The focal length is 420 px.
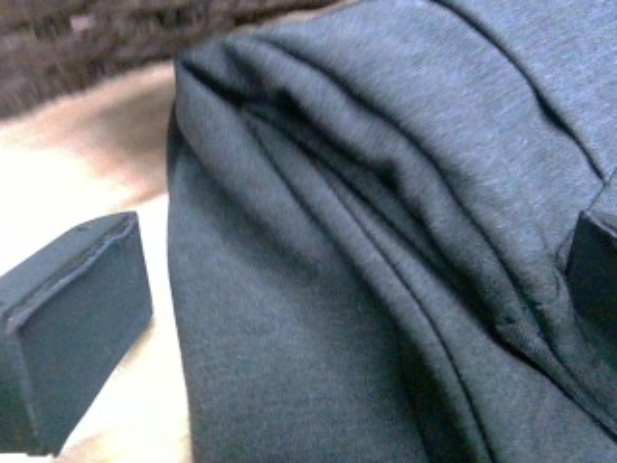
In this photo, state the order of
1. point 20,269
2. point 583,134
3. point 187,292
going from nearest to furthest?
point 20,269
point 187,292
point 583,134

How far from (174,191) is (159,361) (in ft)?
0.121

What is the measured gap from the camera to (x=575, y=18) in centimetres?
14.1

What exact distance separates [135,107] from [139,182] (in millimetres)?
23

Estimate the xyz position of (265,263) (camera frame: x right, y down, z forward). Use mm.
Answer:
(-10, 7, 93)

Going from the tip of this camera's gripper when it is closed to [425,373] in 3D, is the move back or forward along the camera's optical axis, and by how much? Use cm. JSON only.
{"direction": "back", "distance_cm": 2.4}

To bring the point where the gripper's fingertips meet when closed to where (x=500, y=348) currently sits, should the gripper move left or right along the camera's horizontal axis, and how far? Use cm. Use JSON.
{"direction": "right", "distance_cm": 2.6}

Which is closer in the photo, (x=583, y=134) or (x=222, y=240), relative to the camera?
(x=222, y=240)

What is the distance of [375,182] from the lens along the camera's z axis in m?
0.096

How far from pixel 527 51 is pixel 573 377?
9.5 cm

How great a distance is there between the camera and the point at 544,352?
0.087m

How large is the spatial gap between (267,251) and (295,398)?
31 millimetres

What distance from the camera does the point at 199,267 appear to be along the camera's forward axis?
0.300ft

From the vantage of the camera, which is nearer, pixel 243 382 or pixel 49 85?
pixel 243 382

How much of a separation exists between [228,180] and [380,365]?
5.2cm

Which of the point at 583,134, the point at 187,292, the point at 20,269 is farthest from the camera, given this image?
the point at 583,134

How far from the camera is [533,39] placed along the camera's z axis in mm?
128

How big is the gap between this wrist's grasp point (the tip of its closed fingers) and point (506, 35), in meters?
0.077

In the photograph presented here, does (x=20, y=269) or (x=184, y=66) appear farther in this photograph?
(x=184, y=66)

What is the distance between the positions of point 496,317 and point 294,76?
0.070 m

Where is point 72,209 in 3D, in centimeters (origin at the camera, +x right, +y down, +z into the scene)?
(-5.8, -0.5, 10.6)

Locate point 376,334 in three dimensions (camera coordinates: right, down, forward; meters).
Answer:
(0.015, 0.022, 0.090)

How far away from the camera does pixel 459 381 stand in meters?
0.085

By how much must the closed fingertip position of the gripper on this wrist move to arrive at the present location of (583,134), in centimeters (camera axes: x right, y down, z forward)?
(6.6, -3.1, 0.8)

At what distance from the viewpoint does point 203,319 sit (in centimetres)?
8.8

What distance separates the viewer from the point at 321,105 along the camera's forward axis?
0.096 m

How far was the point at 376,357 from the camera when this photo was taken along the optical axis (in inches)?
3.50
